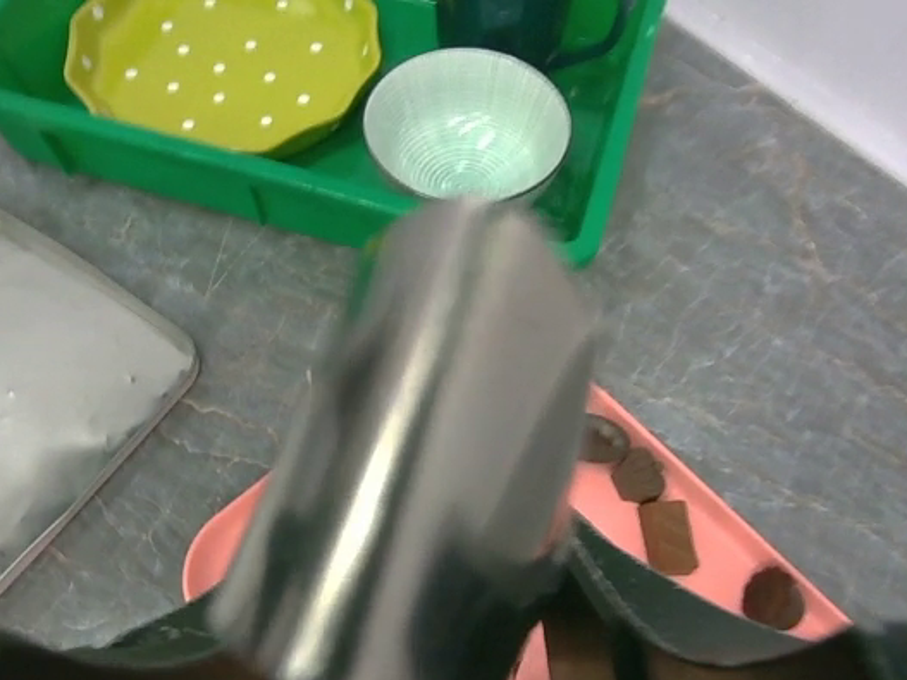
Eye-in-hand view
After a horizontal flip (left swapped with right), which half of the image would the part of the tray at x=0, y=69 be in, right or left? Format: JSON
Answer:
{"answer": "right"}
Tapping the tray at x=0, y=69 on its right edge sends it which way, toward the centre or away from the centre of the image? Format: JSON
Answer:
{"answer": "away from the centre"}
